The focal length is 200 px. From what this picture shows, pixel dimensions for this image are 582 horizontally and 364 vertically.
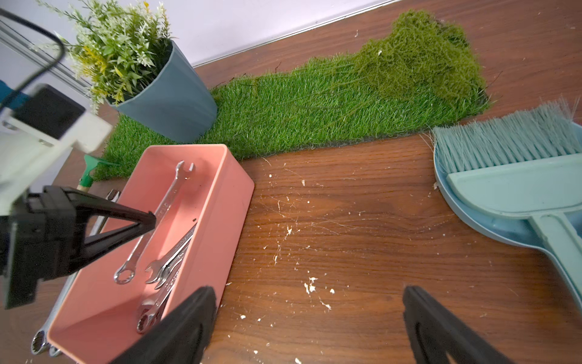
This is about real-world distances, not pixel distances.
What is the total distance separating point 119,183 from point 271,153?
370 millimetres

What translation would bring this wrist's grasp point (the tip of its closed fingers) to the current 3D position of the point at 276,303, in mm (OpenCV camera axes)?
(-23, 84, 149)

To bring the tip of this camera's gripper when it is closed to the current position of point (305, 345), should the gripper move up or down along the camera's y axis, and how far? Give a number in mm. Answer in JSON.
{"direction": "down", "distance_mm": 112}

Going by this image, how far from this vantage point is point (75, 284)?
23.7 centimetres

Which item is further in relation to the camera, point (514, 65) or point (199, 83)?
point (199, 83)

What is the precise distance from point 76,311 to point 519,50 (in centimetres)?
64.3

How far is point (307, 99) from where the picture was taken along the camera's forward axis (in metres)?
0.350

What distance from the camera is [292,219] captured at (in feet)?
0.925

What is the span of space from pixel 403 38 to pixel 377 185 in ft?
0.609

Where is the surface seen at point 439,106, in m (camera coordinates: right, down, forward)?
(0.190, -0.093, 0.269)

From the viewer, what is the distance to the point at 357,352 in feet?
0.661

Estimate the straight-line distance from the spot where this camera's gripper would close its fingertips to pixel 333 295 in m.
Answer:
0.156

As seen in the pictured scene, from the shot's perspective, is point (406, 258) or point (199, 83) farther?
point (199, 83)

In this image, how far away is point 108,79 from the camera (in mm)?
302

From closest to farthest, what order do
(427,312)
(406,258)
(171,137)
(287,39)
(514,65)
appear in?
(427,312)
(406,258)
(514,65)
(171,137)
(287,39)

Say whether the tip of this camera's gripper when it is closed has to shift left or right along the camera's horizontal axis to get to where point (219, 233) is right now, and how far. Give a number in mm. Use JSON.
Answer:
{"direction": "left", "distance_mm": 93}

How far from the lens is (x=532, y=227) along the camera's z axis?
0.193 meters

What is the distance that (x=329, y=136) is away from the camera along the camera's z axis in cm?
30.7

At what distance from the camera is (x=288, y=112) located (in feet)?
1.153

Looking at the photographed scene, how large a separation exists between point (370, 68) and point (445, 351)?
314 mm

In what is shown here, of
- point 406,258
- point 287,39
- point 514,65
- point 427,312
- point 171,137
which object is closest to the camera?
point 427,312

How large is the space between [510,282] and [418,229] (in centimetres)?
8.2

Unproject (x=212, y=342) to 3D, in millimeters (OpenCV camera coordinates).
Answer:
(-102, 183, 249)

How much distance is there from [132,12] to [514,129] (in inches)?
19.34

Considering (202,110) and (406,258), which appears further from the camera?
(202,110)

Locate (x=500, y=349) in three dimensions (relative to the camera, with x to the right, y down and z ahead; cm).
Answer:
(17.3, 13.2, 17.1)

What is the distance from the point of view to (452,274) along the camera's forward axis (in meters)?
0.202
